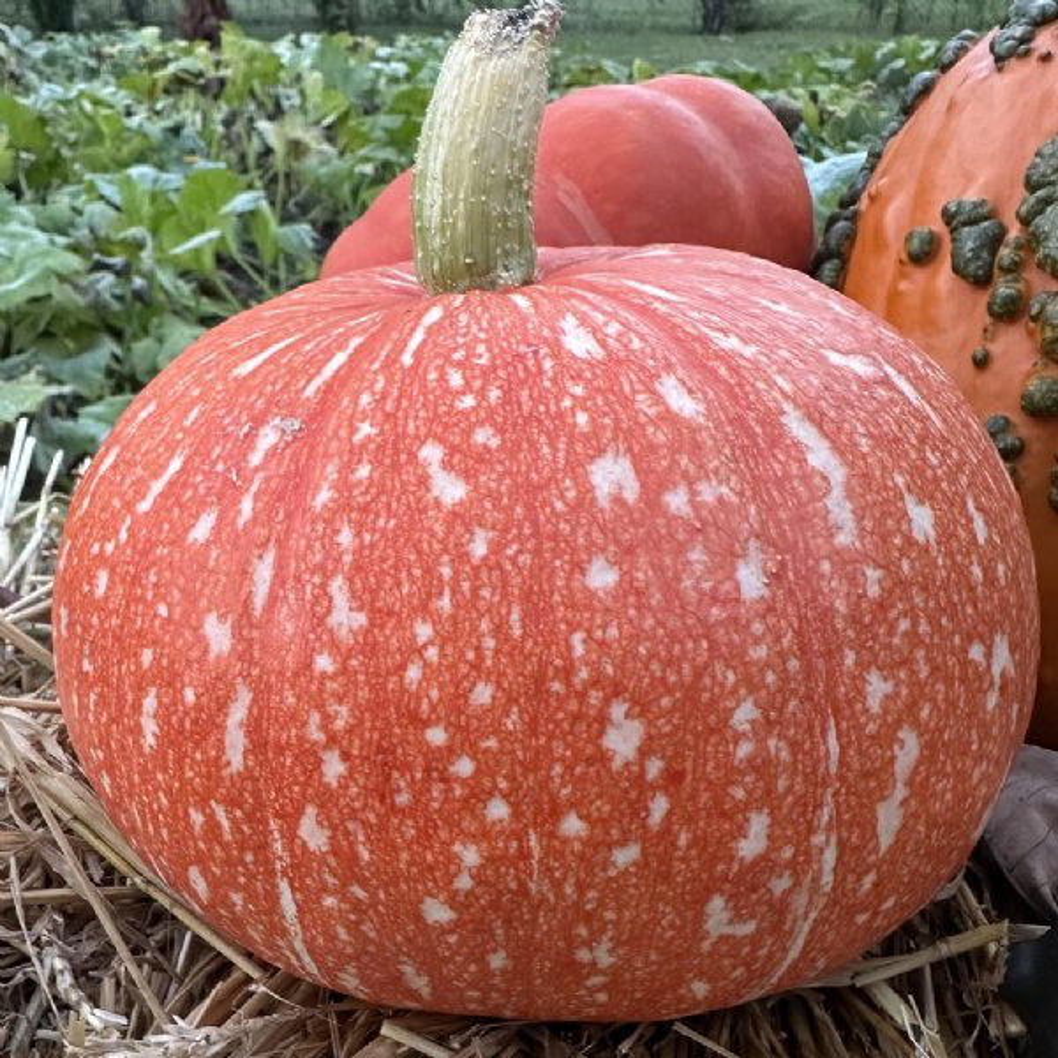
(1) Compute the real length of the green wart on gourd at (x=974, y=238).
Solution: ~1.1 in.
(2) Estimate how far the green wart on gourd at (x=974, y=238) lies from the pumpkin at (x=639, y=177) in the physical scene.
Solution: ~5.5 in.
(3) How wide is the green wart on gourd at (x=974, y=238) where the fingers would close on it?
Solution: ~0.7 in.
